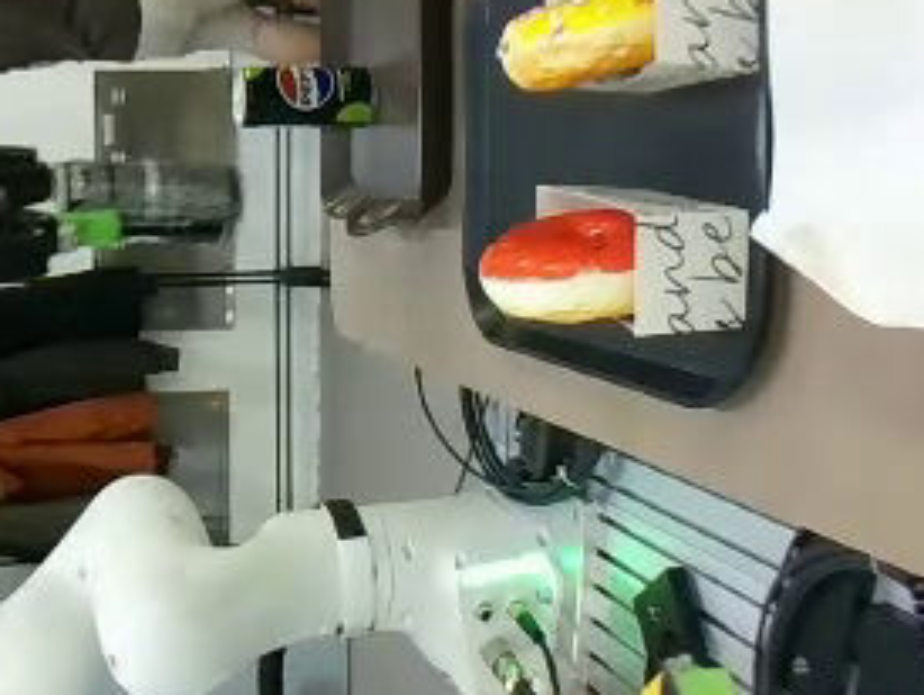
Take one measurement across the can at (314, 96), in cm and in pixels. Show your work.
Real size ≈ 11.9 cm
Edges: (234, 96), (376, 96)
Size in pixels = 376 - 234 = 142 px
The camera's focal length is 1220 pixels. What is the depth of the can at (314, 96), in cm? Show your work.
Depth = focal length · real size / size in pixels = 1220 · 11.9 / 142 = 102.2 cm
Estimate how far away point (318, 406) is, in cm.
448.1
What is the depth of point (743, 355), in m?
0.503
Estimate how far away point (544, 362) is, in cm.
70.5
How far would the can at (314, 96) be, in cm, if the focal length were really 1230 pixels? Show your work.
Depth = focal length · real size / size in pixels = 1230 · 11.9 / 142 = 103.1 cm
